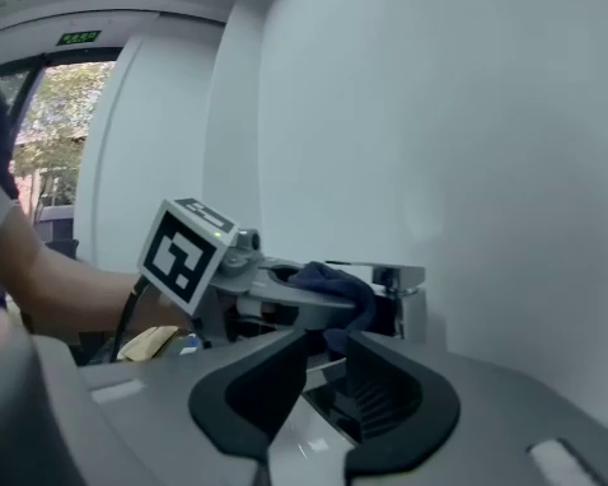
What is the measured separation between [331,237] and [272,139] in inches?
16.25

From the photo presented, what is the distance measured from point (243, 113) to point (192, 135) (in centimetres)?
37.6

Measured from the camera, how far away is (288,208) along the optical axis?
502 mm

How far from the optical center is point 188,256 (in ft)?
0.414

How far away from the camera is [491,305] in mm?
143

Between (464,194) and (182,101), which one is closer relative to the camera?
(464,194)

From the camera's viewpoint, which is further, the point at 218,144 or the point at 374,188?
the point at 218,144

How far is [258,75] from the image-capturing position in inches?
27.28

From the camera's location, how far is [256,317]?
0.151 m

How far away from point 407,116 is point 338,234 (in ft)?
0.736

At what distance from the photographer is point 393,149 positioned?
23.7 cm

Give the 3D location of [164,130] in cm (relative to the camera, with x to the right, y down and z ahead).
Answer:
(-70.6, -54.8, 77.1)

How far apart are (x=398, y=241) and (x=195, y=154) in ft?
3.275

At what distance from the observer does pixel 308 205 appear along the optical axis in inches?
16.75

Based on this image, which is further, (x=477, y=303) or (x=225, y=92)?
(x=225, y=92)

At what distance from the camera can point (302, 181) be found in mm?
441

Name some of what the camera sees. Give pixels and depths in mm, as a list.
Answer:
- cloth [336,289]: 167 mm
- faucet [405,297]: 159 mm

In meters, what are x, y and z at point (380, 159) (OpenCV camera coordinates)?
(0.114, -0.126, 0.258)
